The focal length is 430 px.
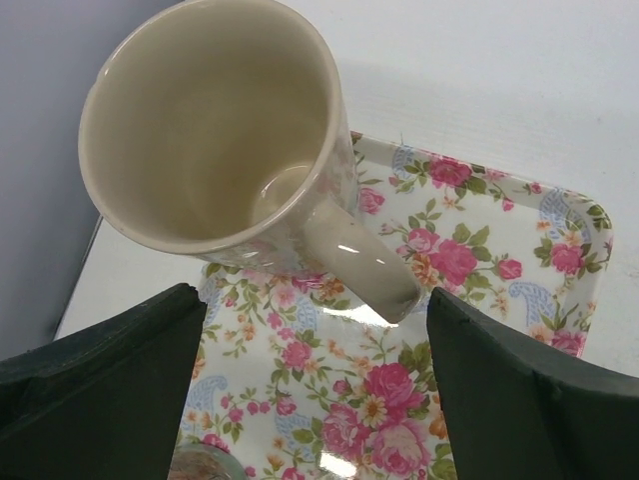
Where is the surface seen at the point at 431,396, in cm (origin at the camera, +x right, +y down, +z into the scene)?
(6.2, 8.7, 23.7)

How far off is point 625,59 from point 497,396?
262 millimetres

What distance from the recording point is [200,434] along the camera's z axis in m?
0.262

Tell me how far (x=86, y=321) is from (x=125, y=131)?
19.8cm

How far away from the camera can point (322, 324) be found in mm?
259

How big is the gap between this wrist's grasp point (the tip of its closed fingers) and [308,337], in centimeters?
11.7

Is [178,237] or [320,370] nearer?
[178,237]

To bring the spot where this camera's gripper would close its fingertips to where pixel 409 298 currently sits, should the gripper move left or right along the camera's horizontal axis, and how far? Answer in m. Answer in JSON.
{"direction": "right", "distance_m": 0.031}

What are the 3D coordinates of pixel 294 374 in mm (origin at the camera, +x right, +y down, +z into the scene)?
(-15, 80, 256)

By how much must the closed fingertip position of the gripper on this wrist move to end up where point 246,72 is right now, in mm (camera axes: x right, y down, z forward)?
(-26, -85, 22)

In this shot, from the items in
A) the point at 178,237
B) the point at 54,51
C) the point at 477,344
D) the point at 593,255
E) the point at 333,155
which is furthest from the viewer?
the point at 54,51

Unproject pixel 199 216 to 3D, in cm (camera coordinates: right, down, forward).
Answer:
(-5.5, -1.1, 20.0)

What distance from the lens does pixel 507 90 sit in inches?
10.41

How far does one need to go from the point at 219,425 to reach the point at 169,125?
0.181 m

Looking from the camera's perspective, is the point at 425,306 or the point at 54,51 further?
the point at 54,51

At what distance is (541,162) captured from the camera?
251 millimetres

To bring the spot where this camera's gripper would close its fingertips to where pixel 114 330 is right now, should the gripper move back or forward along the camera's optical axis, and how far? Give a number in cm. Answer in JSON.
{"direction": "back", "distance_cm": 5.0}

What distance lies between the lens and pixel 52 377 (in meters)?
0.071

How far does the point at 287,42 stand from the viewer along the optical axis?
148 mm

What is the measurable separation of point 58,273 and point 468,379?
1.085 feet

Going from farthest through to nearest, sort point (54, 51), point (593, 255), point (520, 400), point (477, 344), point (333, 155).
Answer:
1. point (54, 51)
2. point (593, 255)
3. point (333, 155)
4. point (477, 344)
5. point (520, 400)

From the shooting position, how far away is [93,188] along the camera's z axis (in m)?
0.136

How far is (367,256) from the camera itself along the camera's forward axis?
13.1 centimetres

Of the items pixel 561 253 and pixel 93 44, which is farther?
pixel 93 44

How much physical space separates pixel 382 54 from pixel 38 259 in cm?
28.4

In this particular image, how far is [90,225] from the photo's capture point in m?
0.339

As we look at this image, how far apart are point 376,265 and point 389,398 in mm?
140
